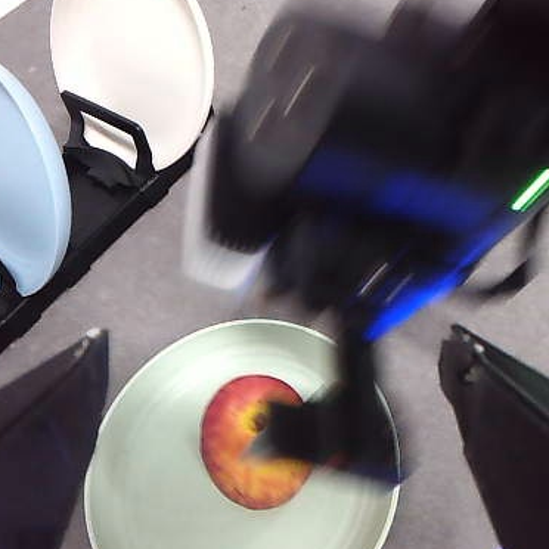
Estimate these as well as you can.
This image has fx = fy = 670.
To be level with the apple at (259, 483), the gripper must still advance 21.5 centimeters.
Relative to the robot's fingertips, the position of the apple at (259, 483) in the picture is lower.
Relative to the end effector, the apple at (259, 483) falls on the left.
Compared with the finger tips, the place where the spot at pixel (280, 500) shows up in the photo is lower.
